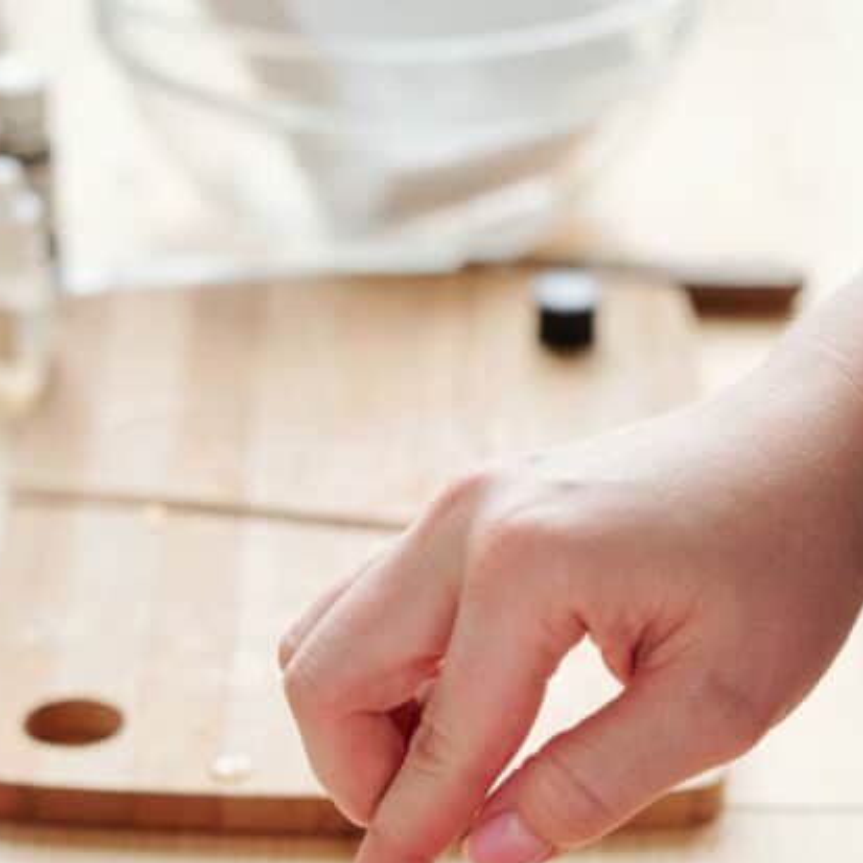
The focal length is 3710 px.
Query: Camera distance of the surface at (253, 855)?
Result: Along the camera's viewing axis, the surface at (253, 855) is 92.1 centimetres out.
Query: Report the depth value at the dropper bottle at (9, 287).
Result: The camera sees the dropper bottle at (9, 287) at a depth of 110.3 centimetres.
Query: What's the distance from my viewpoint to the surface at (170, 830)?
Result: The surface at (170, 830) appears at a camera distance of 93.1 centimetres.
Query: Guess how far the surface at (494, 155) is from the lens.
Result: The surface at (494, 155) sits 114.3 centimetres from the camera.
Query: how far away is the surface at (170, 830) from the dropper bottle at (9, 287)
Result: The segment joining the dropper bottle at (9, 287) and the surface at (170, 830) has a length of 24.3 centimetres.
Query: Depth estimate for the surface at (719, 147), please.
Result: Relative to the camera, the surface at (719, 147) sits at a depth of 128.1 centimetres.
